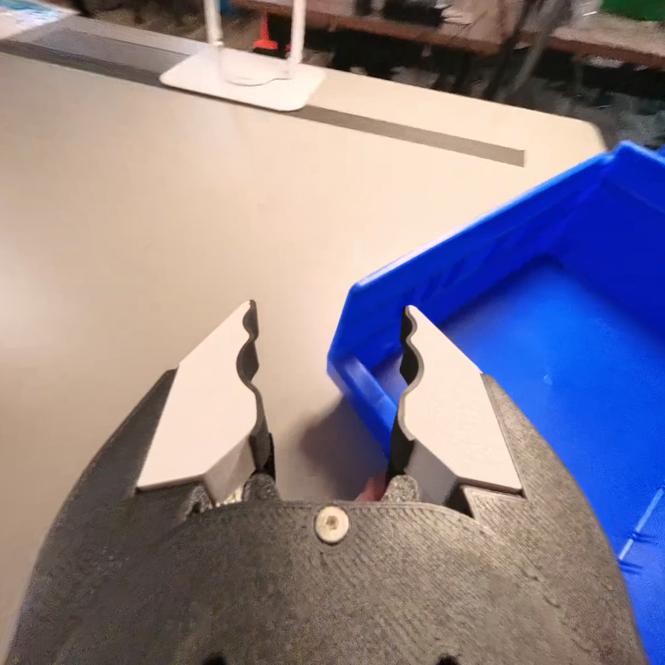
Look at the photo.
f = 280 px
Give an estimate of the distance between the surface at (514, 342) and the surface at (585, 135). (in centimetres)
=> They're about 45.8 cm apart.
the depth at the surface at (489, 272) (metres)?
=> Roughly 0.243 m.
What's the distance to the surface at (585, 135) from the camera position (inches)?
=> Looks like 17.6 in.
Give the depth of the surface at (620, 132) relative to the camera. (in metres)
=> Somewhere near 2.404 m.
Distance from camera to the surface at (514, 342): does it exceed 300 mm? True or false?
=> False
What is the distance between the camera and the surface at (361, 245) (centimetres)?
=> The camera is 29.2 cm from the surface at (361, 245).
